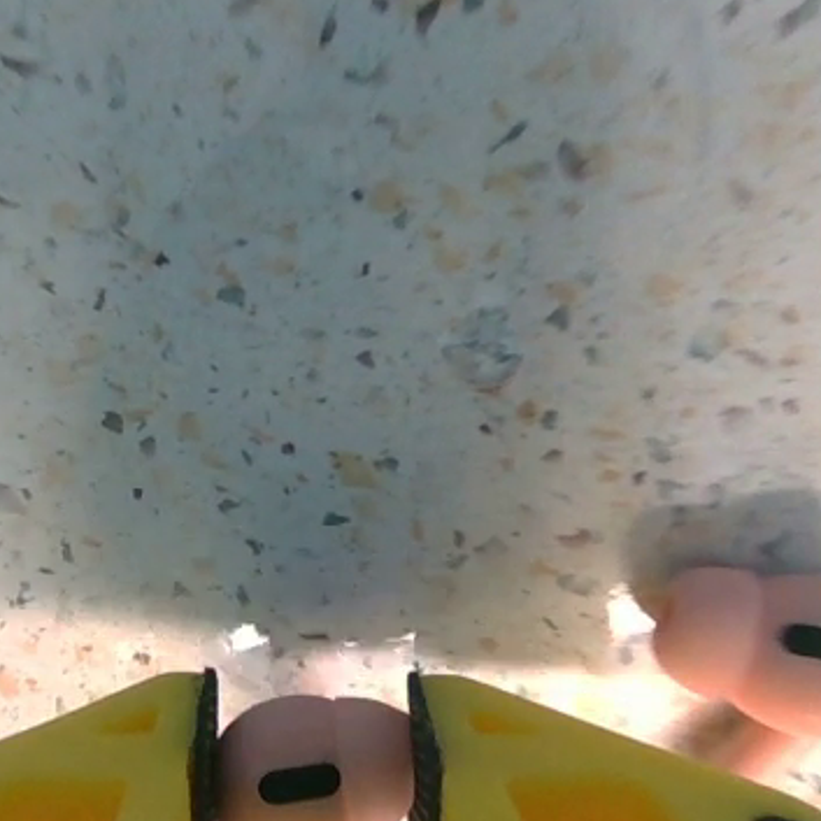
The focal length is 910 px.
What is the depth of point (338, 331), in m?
0.092
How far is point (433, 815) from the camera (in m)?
0.071
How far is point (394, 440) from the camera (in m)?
0.095
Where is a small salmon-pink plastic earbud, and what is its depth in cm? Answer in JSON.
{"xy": [805, 654], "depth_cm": 8.3}
